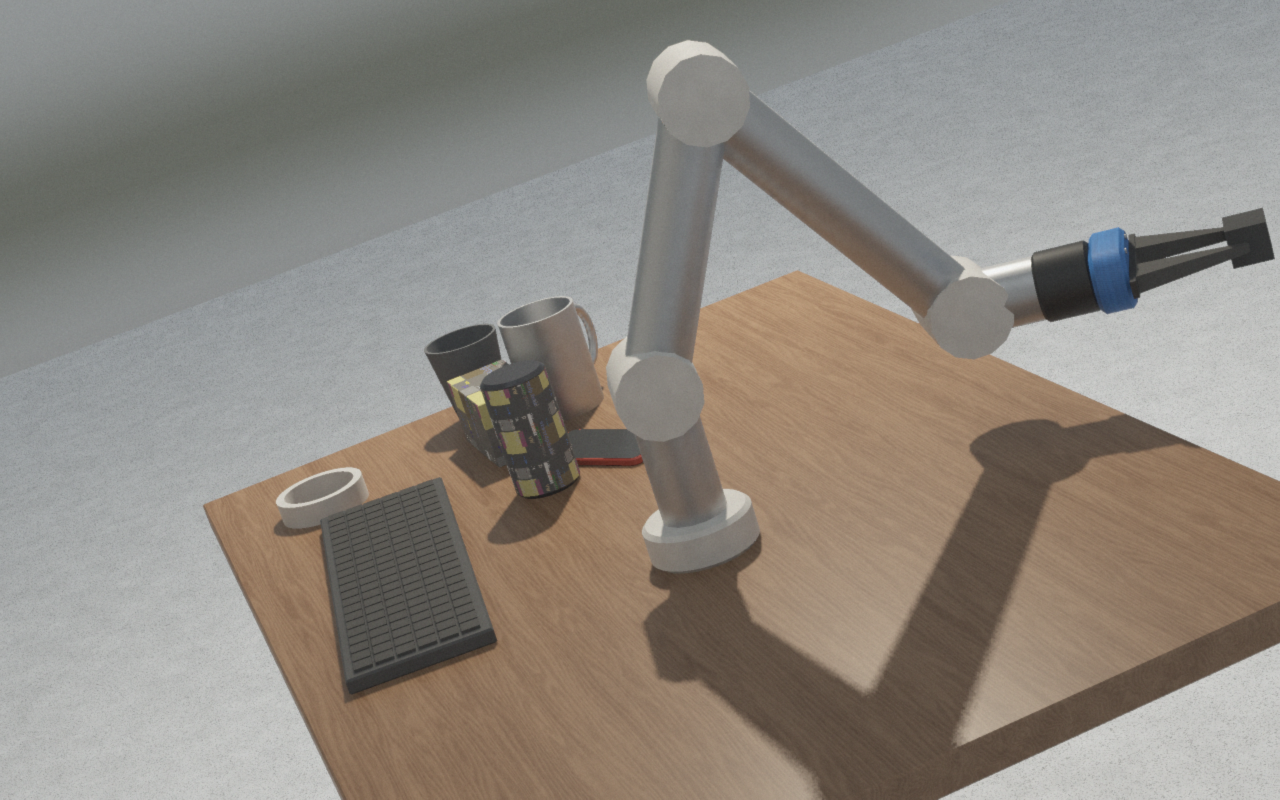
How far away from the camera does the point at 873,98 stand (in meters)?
6.590

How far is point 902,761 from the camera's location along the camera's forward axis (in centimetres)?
149.5

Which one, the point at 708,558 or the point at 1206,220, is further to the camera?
the point at 1206,220

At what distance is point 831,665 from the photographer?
5.440 ft

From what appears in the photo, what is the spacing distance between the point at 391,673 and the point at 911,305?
1.792 feet

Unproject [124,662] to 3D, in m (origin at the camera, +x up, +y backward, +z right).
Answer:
(-0.479, -4.107, -0.940)

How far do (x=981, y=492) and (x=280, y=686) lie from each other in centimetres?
214.1

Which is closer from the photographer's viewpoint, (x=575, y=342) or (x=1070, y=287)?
(x=1070, y=287)

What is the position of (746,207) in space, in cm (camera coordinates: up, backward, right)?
(49.9, -584.4, 27.6)

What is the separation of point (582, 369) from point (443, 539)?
342mm

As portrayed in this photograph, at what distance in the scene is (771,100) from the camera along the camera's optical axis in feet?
22.948

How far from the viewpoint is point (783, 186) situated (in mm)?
1854

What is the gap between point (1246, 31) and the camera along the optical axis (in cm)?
599.2

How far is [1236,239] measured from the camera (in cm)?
189.5

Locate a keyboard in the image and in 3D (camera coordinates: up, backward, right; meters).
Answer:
(402, 586), at (-0.168, -2.032, -0.214)

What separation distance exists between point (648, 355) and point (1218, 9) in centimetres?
487.9

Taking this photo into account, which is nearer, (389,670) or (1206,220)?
(389,670)

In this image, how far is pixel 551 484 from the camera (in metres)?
2.173
